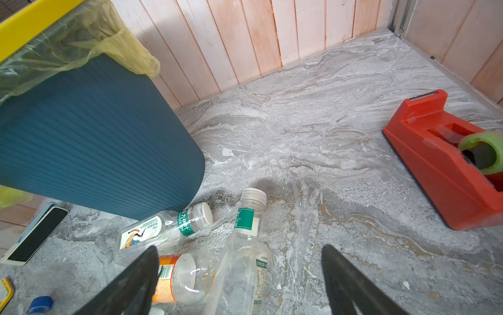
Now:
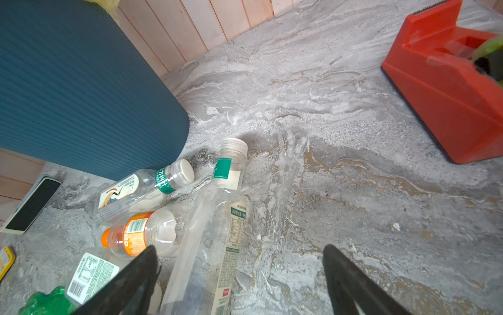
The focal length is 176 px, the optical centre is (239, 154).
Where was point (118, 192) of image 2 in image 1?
[140, 234]
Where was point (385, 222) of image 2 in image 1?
[396, 280]
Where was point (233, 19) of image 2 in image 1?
[245, 67]
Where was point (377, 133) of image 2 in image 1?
[383, 192]
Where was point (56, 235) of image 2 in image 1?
[63, 270]
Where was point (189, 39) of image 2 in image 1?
[205, 81]
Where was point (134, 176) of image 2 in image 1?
[157, 218]
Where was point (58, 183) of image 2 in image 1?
[65, 212]
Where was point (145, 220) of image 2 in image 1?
[171, 266]
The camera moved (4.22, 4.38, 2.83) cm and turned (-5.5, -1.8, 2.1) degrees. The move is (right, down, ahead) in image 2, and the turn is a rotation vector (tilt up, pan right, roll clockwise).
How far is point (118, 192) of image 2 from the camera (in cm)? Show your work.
Same point in image 1: (140, 234)
Lens distortion: small, but non-square pixels can throw off triangulation
Depth by eye ≈ 27.7 cm
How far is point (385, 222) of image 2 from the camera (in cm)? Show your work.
Same point in image 1: (396, 280)
Lens distortion: small, but non-square pixels can throw off triangulation
Depth by eye ≈ 17.8 cm
